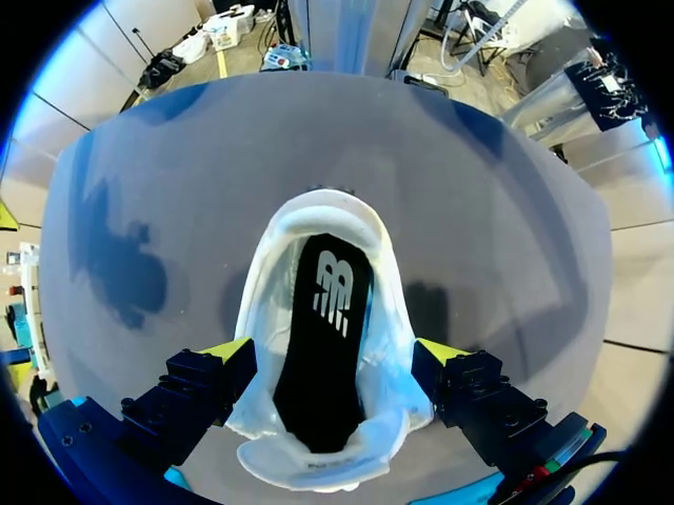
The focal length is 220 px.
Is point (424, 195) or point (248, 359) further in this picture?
point (424, 195)

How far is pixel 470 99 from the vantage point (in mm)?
1065

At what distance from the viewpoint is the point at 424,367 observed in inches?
3.36

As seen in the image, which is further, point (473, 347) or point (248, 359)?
point (473, 347)

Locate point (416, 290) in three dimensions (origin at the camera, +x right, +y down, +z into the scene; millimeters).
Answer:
(78, 32, 202)

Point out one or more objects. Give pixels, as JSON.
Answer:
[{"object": "white lace-up sneaker", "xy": [269, 305]}]

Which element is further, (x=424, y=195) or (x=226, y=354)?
(x=424, y=195)

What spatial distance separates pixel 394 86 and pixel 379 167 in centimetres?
13.1

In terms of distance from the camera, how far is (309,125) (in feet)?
0.68

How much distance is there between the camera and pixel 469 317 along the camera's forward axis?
20.3 centimetres

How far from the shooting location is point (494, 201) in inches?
8.30

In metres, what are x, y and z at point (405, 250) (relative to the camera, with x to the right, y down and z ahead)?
(0.067, -0.007, 0.204)

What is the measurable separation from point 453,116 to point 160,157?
383mm

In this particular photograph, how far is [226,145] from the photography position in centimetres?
20.3

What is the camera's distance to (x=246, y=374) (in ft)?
0.29

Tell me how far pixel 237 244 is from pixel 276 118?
14.5cm

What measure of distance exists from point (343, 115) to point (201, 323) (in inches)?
10.59

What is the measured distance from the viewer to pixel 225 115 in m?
0.20
